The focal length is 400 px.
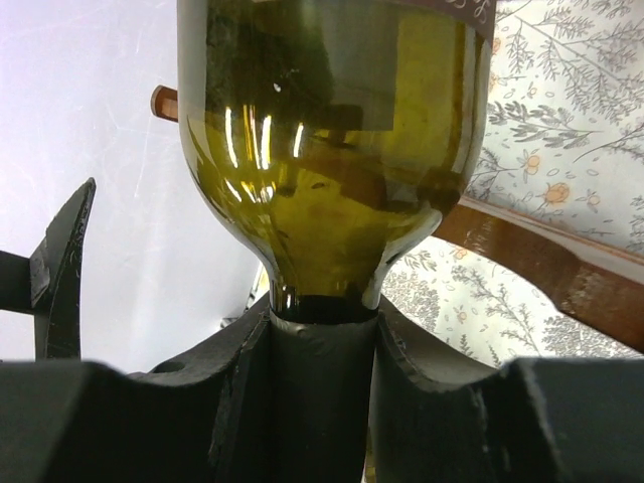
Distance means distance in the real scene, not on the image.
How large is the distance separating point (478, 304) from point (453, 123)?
1.106 ft

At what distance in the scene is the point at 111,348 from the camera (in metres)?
0.698

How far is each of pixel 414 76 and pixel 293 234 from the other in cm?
4.4

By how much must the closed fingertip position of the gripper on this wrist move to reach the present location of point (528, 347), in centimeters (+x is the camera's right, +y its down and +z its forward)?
(18.5, 7.3, 20.4)

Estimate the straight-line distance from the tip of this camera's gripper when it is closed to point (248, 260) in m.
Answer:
0.652

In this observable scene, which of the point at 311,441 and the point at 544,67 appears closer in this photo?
the point at 311,441

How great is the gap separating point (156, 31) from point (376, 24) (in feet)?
1.901

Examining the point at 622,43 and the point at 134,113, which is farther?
the point at 134,113

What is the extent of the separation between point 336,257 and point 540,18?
0.402 meters

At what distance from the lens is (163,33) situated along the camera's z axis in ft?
1.786

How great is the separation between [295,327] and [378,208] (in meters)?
0.039

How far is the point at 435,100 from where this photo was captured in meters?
0.088

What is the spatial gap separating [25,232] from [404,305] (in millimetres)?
530

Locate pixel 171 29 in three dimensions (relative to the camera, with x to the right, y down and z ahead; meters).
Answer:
(-0.216, -0.303, 0.547)

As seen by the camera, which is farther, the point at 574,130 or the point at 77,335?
the point at 574,130

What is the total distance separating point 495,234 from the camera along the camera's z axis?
136 millimetres

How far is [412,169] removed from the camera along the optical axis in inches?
3.56

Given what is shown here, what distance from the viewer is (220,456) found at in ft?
0.219

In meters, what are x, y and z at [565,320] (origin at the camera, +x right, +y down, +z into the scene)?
(0.203, 0.063, 0.332)

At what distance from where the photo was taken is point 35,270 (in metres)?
0.267

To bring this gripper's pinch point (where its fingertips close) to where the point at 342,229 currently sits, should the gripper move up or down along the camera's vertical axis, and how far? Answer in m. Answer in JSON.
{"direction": "up", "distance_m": 0.023}

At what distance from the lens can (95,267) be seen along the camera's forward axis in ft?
2.048

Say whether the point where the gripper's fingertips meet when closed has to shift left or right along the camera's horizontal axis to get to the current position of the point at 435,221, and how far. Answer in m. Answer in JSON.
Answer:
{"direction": "right", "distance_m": 0.030}

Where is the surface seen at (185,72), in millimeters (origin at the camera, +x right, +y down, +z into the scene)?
(-34, -42, 95)

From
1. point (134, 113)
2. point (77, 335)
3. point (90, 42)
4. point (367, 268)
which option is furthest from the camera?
point (134, 113)

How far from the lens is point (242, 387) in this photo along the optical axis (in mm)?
78

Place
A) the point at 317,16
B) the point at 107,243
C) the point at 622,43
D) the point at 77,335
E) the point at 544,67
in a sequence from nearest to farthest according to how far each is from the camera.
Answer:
the point at 317,16
the point at 77,335
the point at 622,43
the point at 544,67
the point at 107,243
